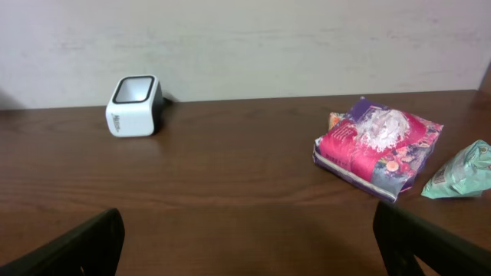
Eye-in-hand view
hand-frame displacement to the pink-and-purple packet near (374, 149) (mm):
right: 163, down: 73 and forward: 205
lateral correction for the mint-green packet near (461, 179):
right
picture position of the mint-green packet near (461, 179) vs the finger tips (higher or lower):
higher
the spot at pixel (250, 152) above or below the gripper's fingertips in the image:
above
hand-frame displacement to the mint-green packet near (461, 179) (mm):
right: 256, down: 95 and forward: 173
